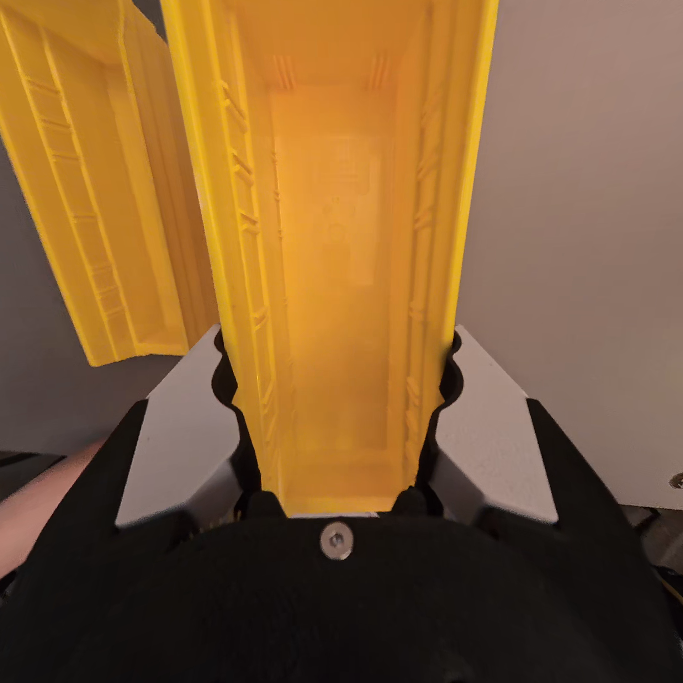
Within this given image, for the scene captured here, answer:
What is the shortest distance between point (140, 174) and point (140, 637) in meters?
0.39

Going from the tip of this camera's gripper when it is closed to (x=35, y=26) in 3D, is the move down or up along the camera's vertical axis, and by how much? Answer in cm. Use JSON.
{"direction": "up", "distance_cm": 22.4}

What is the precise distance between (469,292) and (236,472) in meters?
0.33

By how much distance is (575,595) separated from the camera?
4.7 cm

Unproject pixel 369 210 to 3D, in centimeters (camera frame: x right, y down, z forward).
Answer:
(1.8, -8.4, 18.3)

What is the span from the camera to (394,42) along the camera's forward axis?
0.456 ft

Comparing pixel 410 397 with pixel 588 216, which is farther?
pixel 588 216

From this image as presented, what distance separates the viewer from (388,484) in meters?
0.21

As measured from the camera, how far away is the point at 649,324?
1.114 feet

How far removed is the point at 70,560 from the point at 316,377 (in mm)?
171

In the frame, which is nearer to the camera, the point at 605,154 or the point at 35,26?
the point at 35,26

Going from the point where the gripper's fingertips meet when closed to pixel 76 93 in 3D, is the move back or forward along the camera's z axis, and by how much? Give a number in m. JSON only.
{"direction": "forward", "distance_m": 0.093}

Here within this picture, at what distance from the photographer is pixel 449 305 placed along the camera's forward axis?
11.6 cm

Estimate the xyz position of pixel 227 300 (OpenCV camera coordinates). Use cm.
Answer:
(-4.5, -1.6, 11.3)

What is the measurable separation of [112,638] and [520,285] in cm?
39.0

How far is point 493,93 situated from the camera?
10.25 inches

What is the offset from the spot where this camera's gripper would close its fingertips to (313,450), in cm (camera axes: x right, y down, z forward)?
(-2.1, 10.3, 8.2)

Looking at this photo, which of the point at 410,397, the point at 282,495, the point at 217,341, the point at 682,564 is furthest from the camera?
the point at 682,564

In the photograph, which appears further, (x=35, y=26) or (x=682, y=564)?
(x=682, y=564)

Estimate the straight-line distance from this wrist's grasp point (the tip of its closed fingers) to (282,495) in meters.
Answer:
0.13

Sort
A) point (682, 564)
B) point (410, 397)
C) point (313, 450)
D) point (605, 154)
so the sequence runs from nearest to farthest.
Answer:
point (410, 397) → point (313, 450) → point (605, 154) → point (682, 564)

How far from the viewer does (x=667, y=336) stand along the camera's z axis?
344mm

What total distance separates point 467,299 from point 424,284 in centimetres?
23.2

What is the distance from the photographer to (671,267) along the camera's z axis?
0.31m

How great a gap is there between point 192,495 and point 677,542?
249.3cm

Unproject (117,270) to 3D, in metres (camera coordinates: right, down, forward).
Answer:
(-0.233, -0.074, 0.298)

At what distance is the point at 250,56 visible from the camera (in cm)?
13.8
